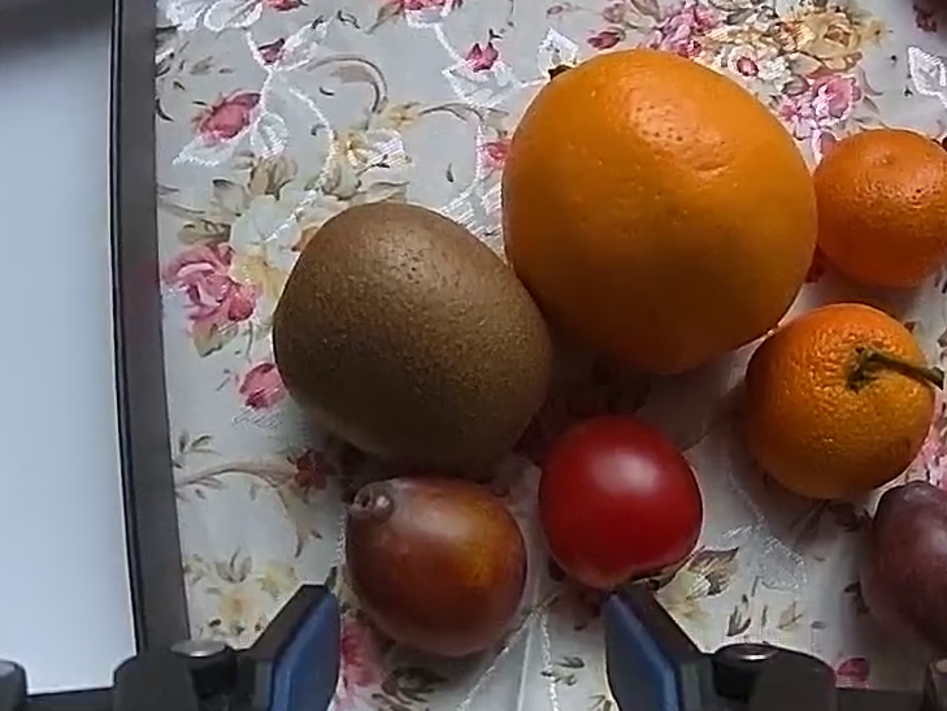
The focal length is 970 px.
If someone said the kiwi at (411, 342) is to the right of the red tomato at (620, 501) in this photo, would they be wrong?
yes
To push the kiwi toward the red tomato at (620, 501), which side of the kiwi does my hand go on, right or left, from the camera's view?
left
